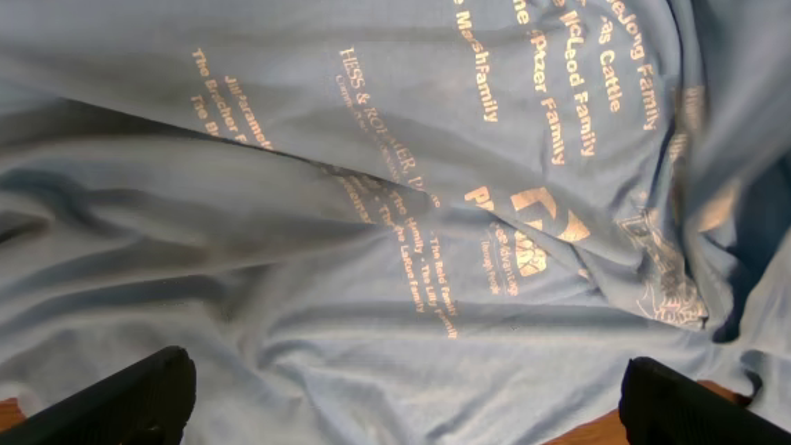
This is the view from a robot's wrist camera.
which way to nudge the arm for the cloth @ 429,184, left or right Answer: Right
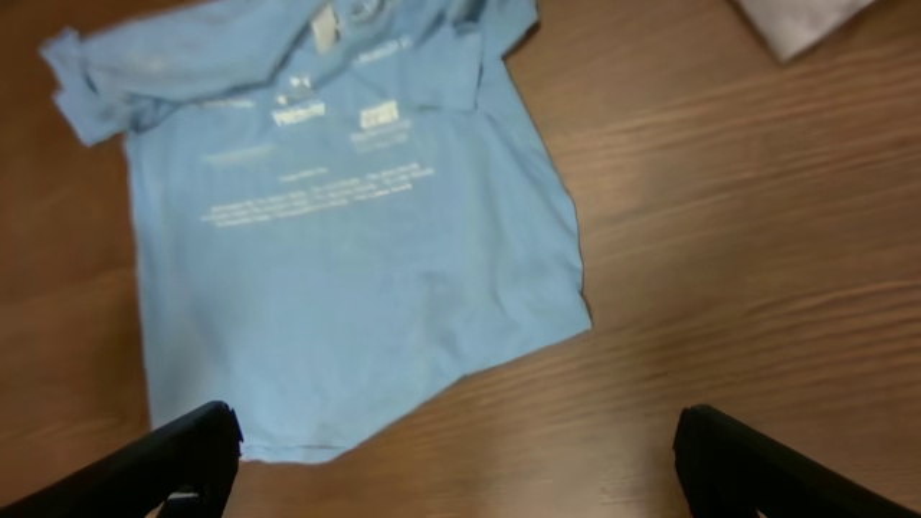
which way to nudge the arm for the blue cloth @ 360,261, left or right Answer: Left
